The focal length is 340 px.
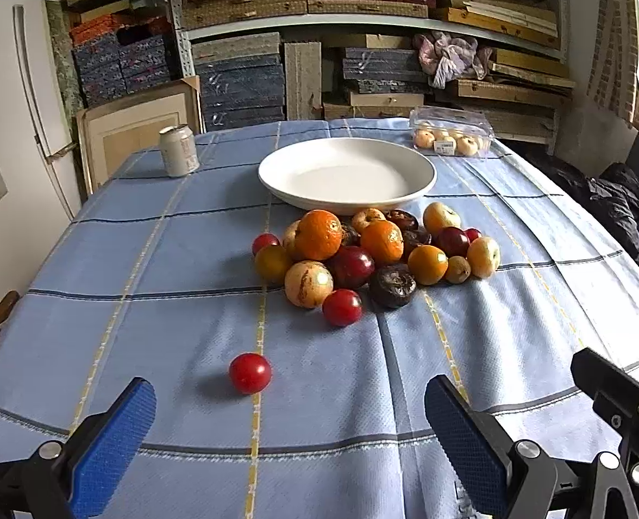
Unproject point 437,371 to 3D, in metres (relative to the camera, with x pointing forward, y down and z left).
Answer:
(0.244, 0.087, -0.095)

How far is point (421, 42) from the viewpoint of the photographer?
1.275 metres

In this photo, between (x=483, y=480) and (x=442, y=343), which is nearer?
(x=483, y=480)

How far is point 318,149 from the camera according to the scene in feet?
1.842

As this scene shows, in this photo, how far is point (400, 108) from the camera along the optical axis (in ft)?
4.647

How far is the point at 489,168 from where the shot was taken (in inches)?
22.01

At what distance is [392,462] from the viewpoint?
0.188 m

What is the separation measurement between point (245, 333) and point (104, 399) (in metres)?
0.139

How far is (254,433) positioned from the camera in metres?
0.207

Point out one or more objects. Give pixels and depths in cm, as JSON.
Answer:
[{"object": "empty white plate", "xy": [348, 181], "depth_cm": 49.3}, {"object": "table", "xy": [160, 263], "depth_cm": 36.2}]

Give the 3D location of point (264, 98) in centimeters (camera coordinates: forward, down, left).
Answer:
(139.8, -74.6, 23.6)

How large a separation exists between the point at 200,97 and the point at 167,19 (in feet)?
1.583

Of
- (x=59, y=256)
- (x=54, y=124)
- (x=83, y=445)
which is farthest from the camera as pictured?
(x=54, y=124)

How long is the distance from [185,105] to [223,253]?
1223 mm

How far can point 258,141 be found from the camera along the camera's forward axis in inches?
26.98

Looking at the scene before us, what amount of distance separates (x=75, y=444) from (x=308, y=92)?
158.1 centimetres

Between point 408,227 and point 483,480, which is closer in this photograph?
point 483,480

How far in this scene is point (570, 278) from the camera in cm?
32.2
